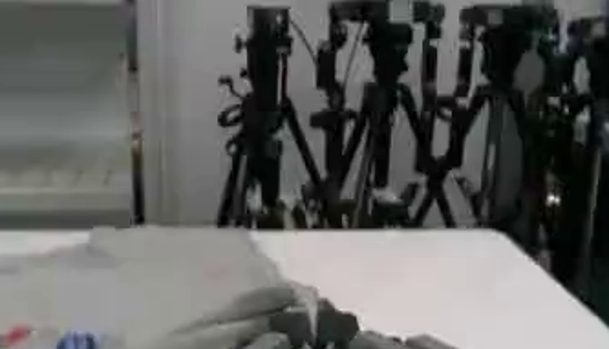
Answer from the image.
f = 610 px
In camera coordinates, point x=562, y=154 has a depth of 1409 millimetres.
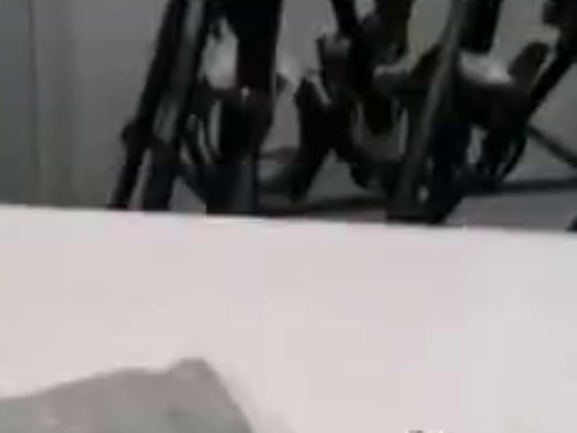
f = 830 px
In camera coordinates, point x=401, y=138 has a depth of 927 millimetres.
